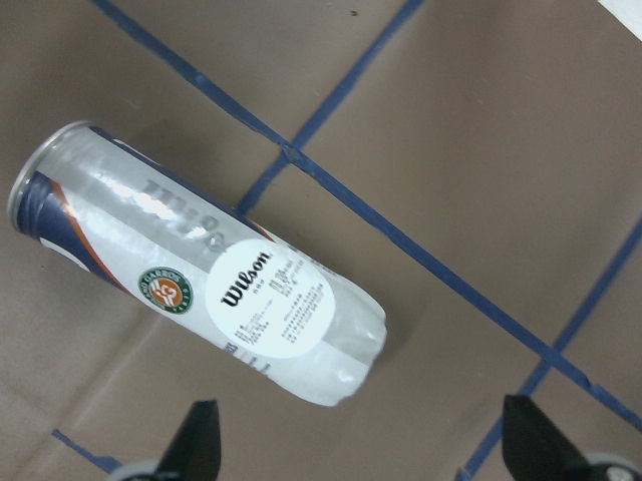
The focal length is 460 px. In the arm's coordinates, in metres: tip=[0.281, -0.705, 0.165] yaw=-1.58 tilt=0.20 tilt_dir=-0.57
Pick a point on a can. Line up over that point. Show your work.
Can: pixel (87, 195)
Going straight down, the gripper lands at: (327, 362)
Offset right in the picture: about -0.124 m
Offset up in the picture: about 0.090 m
Picture right, in the arm's axes = (cos(yaw), sin(yaw)) = (cos(-1.58), sin(-1.58)) = (-0.009, -1.000)
Picture up, in the arm's axes = (-sin(yaw), cos(yaw)) = (1.000, -0.009)
Move = offset right * picture right + offset up * picture up = -0.124 * (-0.009, -1.000) + 0.090 * (1.000, -0.009) = (0.091, 0.123) m
Goal = tip + move = (0.281, -0.705) + (0.091, 0.123) = (0.372, -0.582) m
Distance to move = sqrt(0.091^2 + 0.123^2) = 0.153 m
Lined up already (within 0.02 m)? 0.153 >= 0.02, so no
